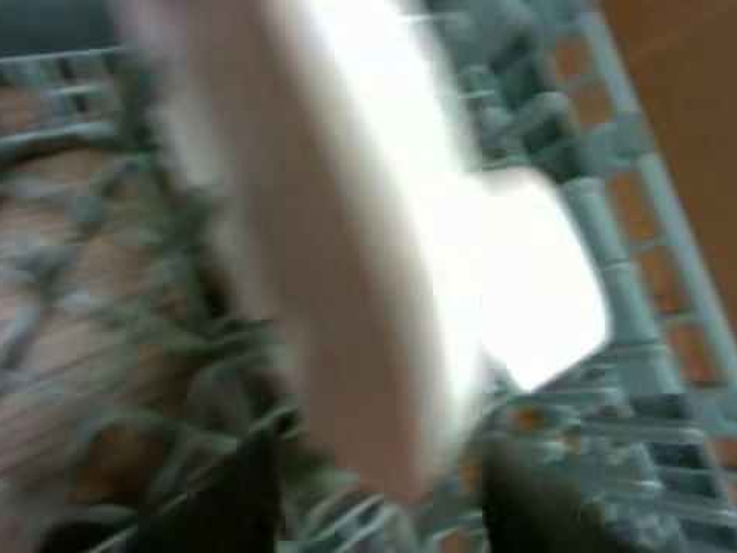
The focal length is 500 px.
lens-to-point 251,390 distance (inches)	9.6
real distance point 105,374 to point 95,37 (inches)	5.9
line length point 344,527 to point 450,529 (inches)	2.6
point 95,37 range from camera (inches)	8.9
